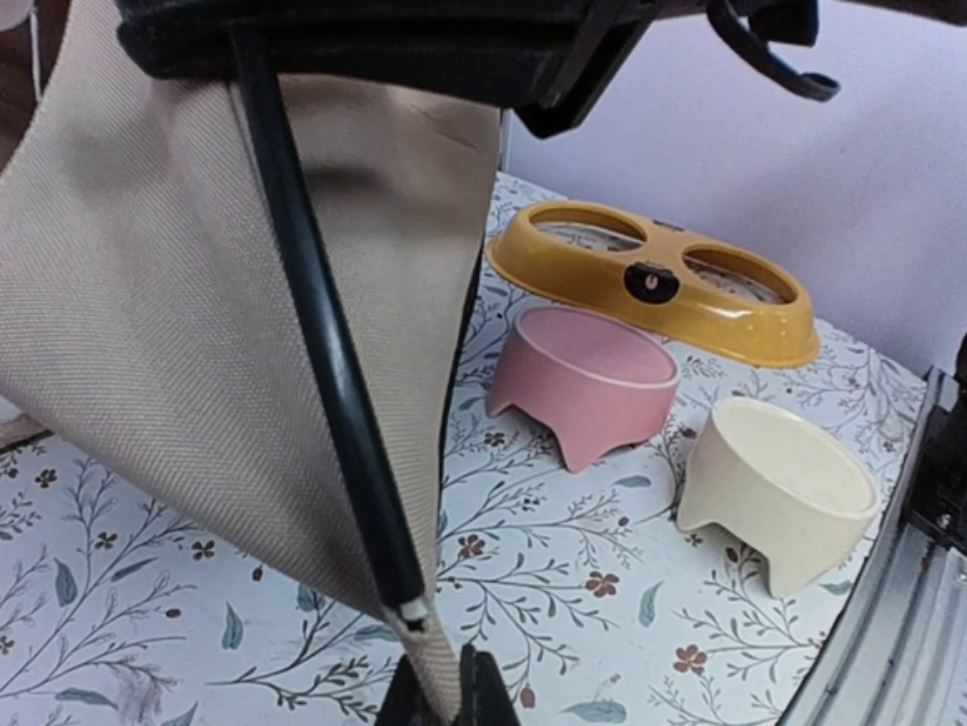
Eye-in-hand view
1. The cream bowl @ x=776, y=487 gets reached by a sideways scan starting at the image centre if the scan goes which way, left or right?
right
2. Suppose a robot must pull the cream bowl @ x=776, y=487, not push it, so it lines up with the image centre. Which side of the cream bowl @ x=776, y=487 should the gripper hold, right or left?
left
